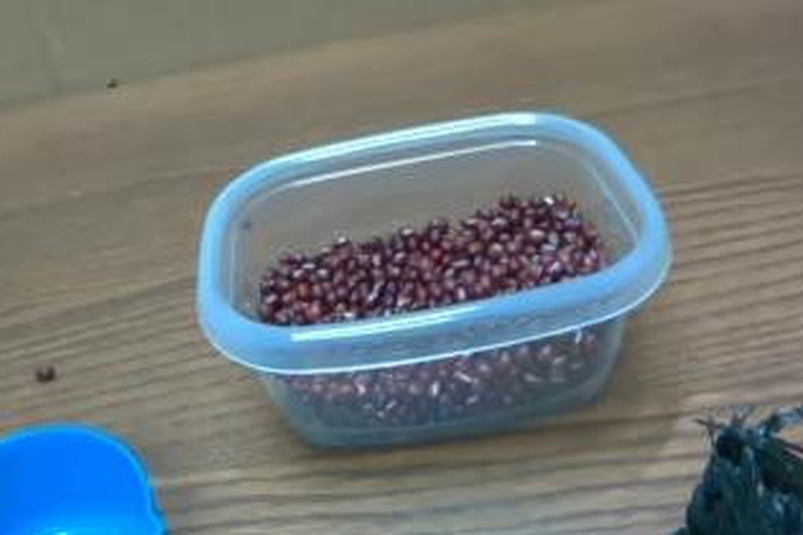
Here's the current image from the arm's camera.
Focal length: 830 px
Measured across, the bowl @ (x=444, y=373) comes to 15 cm.
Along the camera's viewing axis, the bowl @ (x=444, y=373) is 27 cm out.
